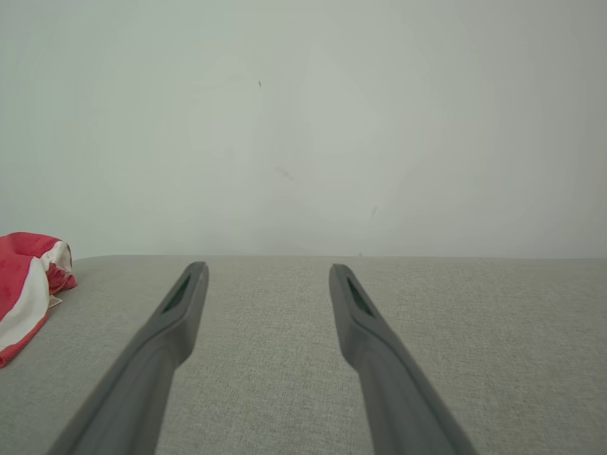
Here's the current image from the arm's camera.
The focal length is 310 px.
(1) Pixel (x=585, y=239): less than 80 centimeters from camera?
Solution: Yes
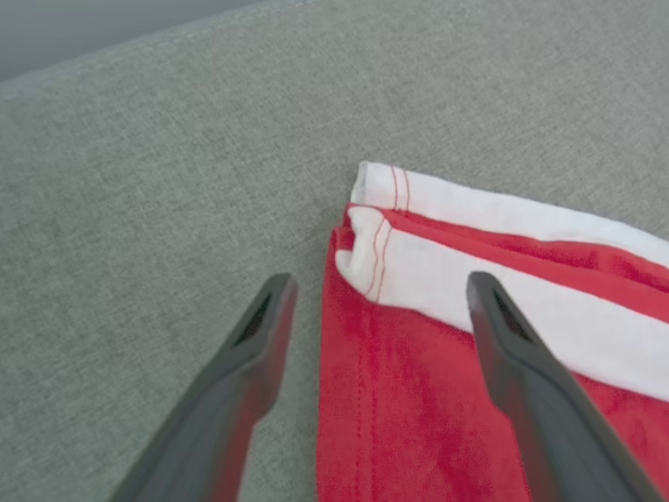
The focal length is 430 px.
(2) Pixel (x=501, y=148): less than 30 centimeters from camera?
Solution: Yes
